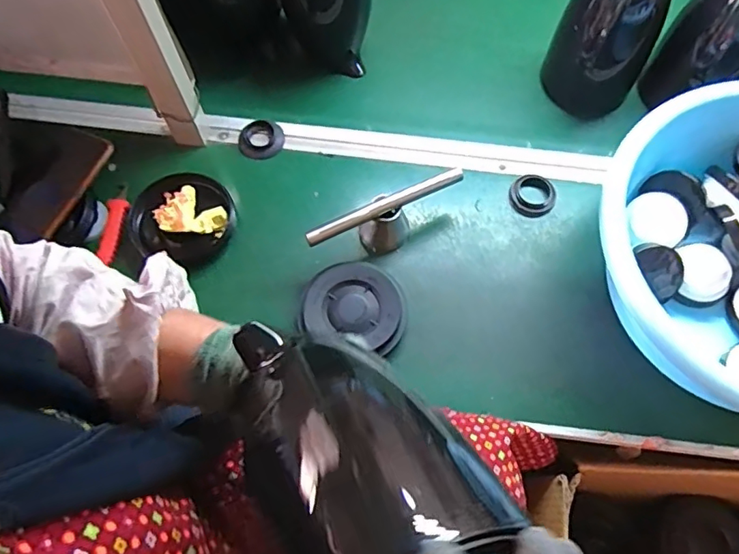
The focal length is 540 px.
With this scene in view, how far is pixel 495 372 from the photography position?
23.27 inches

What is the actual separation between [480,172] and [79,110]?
0.520 meters

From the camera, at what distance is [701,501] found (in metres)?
0.699

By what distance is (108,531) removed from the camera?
0.277m

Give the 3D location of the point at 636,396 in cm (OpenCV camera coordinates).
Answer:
(29.7, 13.3, 58.3)

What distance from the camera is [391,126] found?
2.372 feet

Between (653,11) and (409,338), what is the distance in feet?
1.575

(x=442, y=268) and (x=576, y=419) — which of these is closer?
(x=576, y=419)

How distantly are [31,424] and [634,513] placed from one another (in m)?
0.743

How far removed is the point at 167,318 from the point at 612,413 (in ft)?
1.536

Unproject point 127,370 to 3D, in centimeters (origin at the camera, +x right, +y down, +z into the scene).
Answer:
(-16.3, 6.3, 36.8)

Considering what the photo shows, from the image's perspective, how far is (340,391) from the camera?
1.185ft

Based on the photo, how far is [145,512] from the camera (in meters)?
0.303

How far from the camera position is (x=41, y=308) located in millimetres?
354

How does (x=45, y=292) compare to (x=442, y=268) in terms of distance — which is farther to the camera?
(x=442, y=268)

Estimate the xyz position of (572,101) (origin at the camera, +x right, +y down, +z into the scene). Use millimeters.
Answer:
(277, -239, 718)

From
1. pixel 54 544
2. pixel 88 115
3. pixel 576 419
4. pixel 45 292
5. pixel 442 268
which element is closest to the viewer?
pixel 54 544

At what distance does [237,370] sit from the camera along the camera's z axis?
36.5 centimetres

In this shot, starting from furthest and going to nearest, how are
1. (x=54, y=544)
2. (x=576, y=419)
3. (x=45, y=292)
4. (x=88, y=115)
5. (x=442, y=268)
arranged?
(x=88, y=115)
(x=442, y=268)
(x=576, y=419)
(x=45, y=292)
(x=54, y=544)

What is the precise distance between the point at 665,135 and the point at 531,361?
0.293 metres

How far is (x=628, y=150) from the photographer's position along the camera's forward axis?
58.9 centimetres

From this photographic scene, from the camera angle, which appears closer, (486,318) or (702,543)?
(486,318)

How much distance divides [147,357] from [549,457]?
1.395 ft
